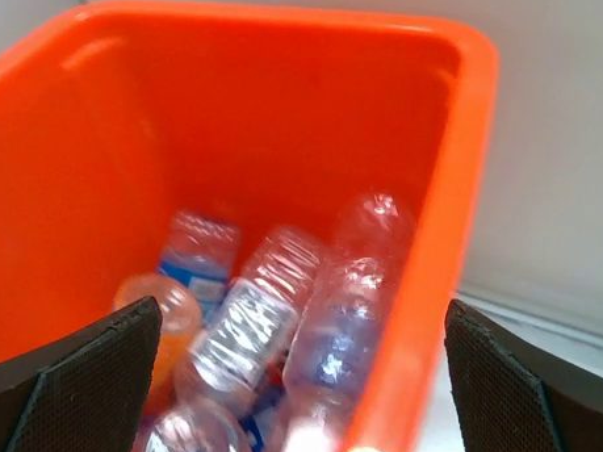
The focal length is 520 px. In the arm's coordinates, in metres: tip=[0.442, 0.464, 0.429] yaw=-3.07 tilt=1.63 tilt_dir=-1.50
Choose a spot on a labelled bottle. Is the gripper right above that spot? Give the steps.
Labelled bottle: at (200, 250)
Where the gripper would land: (310, 356)
Error right in the image ≈ -0.119 m
Error up in the image ≈ 0.210 m
Image right, in the arm's axes = (cos(yaw), sin(yaw)) = (cos(-3.07), sin(-3.07)) = (-0.997, -0.072)
Image up, in the arm's axes = (-sin(yaw), cos(yaw)) = (0.072, -0.997)
Move = error right × image right + error up × image up = -0.119 × (-0.997, -0.072) + 0.210 × (0.072, -0.997) = (0.134, -0.201) m
Target = tip + move = (0.442, 0.464) + (0.134, -0.201) = (0.576, 0.263) m
Length of the move = √(0.134² + (-0.201)²) = 0.242 m
Lined up (within 0.02 m)? 0.242 ≥ 0.02, so no
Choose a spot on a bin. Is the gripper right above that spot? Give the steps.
Bin: at (135, 109)
Where the gripper would land: (310, 356)
Error right in the image ≈ -0.148 m
Error up in the image ≈ 0.259 m
Image right, in the arm's axes = (cos(yaw), sin(yaw)) = (cos(-3.07), sin(-3.07)) = (-0.997, -0.072)
Image up, in the arm's axes = (-sin(yaw), cos(yaw)) = (0.072, -0.997)
Move = error right × image right + error up × image up = -0.148 × (-0.997, -0.072) + 0.259 × (0.072, -0.997) = (0.166, -0.248) m
Target = tip + move = (0.442, 0.464) + (0.166, -0.248) = (0.608, 0.216) m
Length of the move = √(0.166² + (-0.248)²) = 0.298 m
Lined up (within 0.02 m)? 0.298 ≥ 0.02, so no
